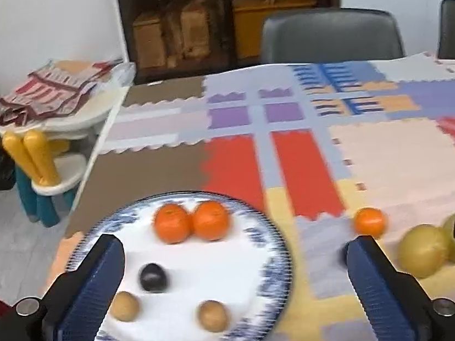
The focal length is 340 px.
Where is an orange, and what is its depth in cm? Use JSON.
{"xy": [171, 221], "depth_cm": 32.2}
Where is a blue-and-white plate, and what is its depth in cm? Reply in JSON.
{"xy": [244, 270], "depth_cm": 30.0}
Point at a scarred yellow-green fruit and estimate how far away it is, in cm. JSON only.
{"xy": [424, 248], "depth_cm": 25.2}
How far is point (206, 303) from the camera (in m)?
0.25
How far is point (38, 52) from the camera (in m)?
1.51
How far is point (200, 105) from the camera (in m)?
0.59
